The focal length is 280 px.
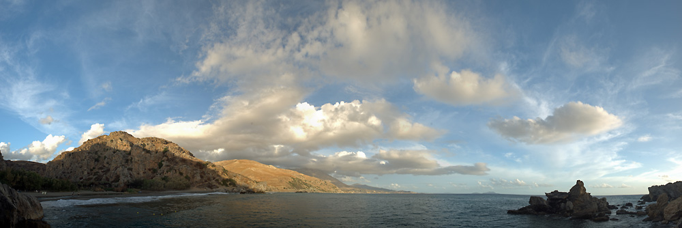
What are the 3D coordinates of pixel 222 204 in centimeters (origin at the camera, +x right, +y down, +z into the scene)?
(-3109, 2374, 7400)

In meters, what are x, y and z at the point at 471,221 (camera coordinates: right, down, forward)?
(24.94, 20.51, 53.78)

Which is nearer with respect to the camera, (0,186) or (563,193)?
(0,186)

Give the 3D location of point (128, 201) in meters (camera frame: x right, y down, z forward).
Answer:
(-51.24, 21.14, 67.94)

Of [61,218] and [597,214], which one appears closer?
[61,218]

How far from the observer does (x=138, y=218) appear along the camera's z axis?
39.8 meters

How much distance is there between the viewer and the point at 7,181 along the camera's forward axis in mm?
65688

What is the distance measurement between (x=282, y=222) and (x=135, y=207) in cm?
3227

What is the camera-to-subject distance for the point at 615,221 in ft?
166

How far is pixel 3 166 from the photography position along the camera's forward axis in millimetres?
73250

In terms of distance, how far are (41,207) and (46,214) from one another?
10.7ft

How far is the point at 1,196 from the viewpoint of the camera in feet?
87.0

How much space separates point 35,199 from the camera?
3491cm

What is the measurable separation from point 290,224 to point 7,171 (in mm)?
77888

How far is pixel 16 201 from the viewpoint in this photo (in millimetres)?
29719

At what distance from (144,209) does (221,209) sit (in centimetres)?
1325

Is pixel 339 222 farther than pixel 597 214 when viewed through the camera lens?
No

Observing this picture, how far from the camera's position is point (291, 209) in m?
67.8

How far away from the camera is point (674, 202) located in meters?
42.4

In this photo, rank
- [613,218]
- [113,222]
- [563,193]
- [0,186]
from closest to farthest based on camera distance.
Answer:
[0,186] < [113,222] < [613,218] < [563,193]

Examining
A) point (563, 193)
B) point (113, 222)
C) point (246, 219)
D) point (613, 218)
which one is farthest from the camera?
point (563, 193)

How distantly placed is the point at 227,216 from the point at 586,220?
2555 inches

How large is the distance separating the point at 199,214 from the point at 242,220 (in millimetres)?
11715
